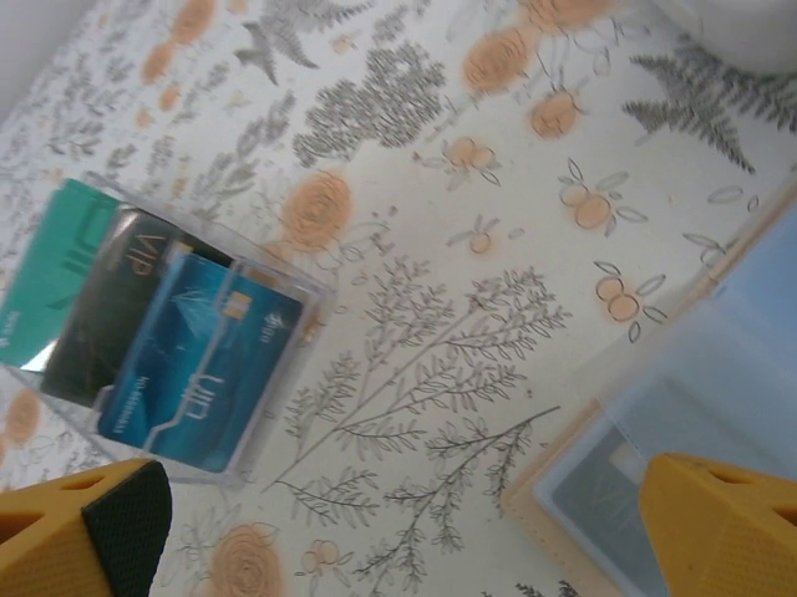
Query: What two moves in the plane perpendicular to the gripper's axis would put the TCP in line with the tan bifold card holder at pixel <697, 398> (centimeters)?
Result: right: 9.1 centimeters, down: 2.0 centimeters
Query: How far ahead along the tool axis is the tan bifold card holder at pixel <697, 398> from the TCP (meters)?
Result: around 0.054 meters
